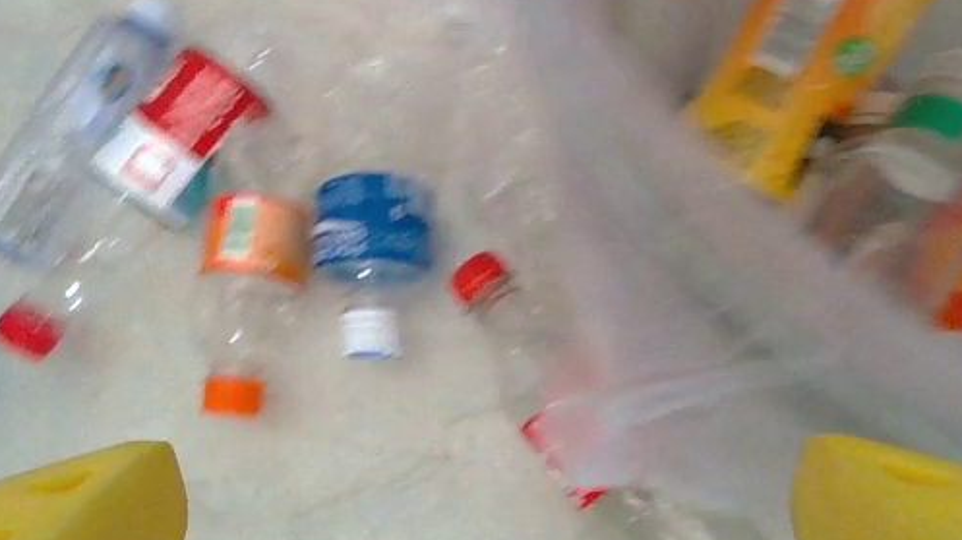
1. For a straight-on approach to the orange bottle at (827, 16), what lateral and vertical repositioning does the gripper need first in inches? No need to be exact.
5 to the right, then 0 up
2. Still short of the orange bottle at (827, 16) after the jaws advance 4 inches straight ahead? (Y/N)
Y.
